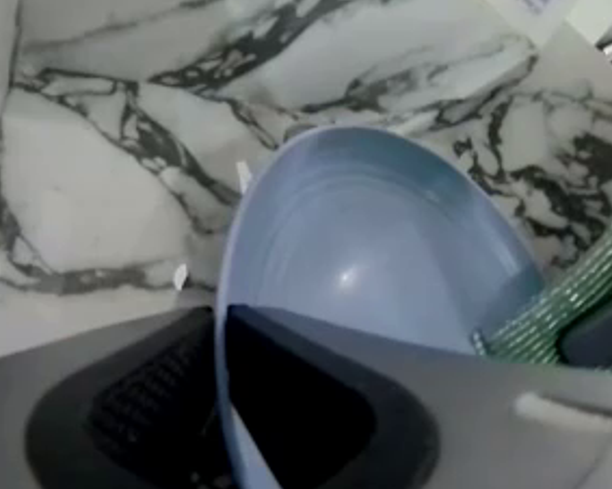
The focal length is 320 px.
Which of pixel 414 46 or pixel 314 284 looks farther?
pixel 414 46

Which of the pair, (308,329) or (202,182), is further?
(202,182)

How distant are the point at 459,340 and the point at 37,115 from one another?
26.5 centimetres

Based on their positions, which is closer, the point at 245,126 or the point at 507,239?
the point at 245,126

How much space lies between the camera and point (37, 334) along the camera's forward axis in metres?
0.090

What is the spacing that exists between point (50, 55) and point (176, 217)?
0.385ft

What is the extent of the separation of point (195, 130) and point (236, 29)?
0.062m

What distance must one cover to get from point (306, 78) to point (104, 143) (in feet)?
0.444

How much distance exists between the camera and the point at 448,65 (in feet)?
0.739

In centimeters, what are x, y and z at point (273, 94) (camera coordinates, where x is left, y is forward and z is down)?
(1.9, 20.2, -10.0)

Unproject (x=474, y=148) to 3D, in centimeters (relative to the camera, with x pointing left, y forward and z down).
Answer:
(-17.8, 32.5, -9.0)

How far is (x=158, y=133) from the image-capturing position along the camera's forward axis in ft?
0.495

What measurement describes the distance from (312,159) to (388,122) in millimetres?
145

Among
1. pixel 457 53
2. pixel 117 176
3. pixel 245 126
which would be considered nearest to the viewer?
pixel 117 176

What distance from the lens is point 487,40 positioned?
0.209 metres

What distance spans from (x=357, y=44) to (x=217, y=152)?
0.113m

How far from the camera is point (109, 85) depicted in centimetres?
14.3

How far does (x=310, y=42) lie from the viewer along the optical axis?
0.170 metres

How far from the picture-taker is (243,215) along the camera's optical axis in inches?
4.96

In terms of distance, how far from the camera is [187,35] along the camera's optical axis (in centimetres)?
13.9

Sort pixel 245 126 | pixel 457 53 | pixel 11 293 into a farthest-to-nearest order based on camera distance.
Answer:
pixel 457 53
pixel 245 126
pixel 11 293

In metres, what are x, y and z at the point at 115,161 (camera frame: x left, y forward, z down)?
(0.088, 0.131, -0.036)

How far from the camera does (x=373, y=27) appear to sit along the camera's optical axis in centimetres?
17.2
